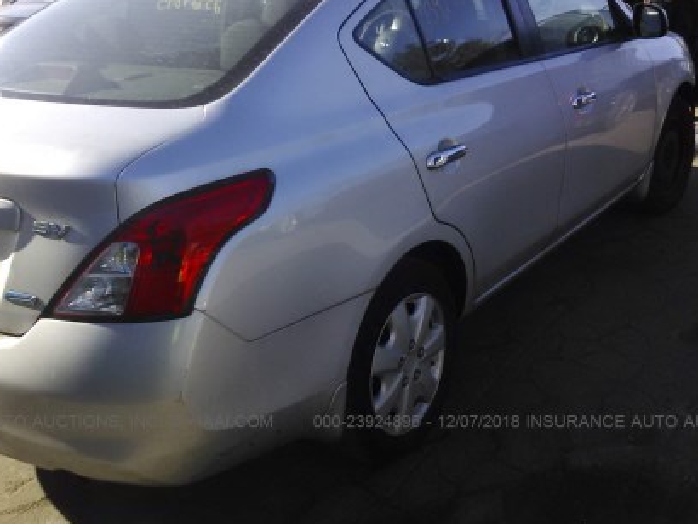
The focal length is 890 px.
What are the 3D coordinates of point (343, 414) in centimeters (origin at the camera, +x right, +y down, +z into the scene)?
(-2, 46, 271)

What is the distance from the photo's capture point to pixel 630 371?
3.69 metres

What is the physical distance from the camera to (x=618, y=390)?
3.55 meters

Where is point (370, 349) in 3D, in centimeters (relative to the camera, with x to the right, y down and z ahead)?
(6, 27, 273)

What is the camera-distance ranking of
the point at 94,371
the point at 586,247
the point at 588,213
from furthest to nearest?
1. the point at 586,247
2. the point at 588,213
3. the point at 94,371

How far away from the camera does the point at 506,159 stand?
3306 mm

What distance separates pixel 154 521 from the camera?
2875 millimetres

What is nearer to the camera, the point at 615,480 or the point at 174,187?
the point at 174,187

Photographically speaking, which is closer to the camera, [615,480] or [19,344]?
[19,344]

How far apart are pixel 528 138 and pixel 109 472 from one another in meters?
2.00

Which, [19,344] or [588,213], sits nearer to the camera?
[19,344]

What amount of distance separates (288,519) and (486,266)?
118 cm

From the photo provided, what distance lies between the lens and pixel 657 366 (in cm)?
373

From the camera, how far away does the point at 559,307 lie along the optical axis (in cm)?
428

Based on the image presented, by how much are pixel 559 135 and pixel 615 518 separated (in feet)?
5.10

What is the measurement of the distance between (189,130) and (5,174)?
480 mm

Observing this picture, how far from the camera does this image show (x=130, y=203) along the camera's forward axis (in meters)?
2.12

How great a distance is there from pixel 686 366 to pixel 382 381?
152 cm

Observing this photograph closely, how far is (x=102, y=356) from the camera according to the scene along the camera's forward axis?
7.03ft

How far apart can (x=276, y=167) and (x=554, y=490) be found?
145 centimetres

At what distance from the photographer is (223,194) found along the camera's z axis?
2234mm

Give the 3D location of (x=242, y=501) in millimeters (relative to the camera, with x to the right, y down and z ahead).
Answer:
(-355, 793, 2972)

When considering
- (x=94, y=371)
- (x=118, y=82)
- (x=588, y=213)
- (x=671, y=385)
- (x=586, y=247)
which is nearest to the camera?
(x=94, y=371)
